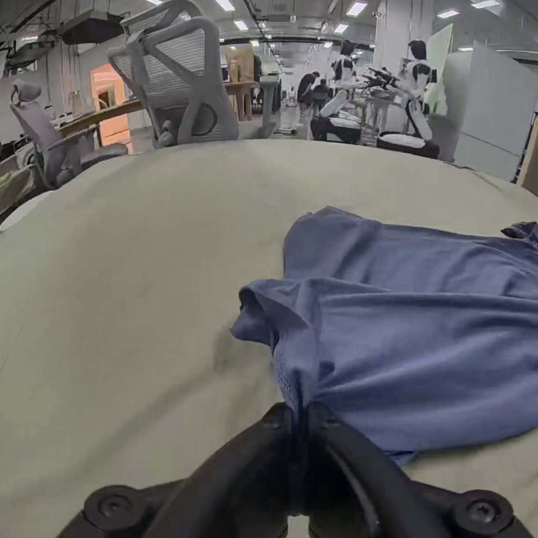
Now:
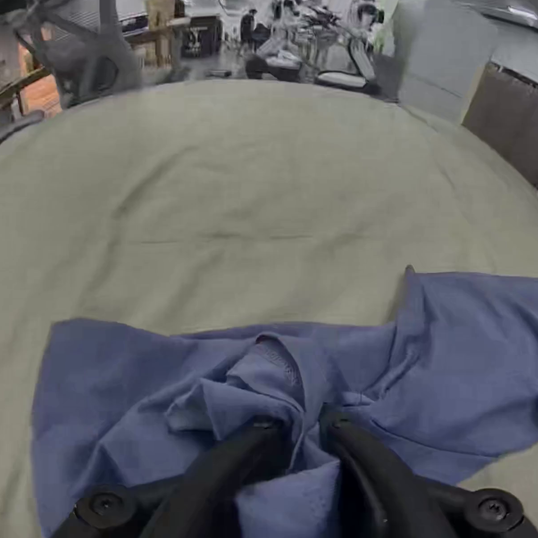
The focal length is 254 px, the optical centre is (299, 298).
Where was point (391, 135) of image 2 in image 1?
[478, 205]
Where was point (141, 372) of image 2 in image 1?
[406, 383]
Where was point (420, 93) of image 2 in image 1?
[476, 153]
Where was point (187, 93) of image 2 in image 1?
[295, 153]
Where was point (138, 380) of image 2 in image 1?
[404, 389]
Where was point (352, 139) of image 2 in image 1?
[455, 212]
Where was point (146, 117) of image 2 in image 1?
[272, 171]
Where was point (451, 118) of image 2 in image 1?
[502, 174]
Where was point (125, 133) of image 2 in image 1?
[262, 183]
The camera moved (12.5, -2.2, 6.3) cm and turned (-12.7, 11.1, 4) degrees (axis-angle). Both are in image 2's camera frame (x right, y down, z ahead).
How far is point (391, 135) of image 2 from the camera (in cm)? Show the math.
Same point in image 1: (478, 205)
Lens distortion: too large to triangulate
Estimated depth ~ 43.5 cm
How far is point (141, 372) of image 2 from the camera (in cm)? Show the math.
Same point in image 1: (406, 383)
Lens distortion: too large to triangulate
Estimated depth ~ 11.3 cm
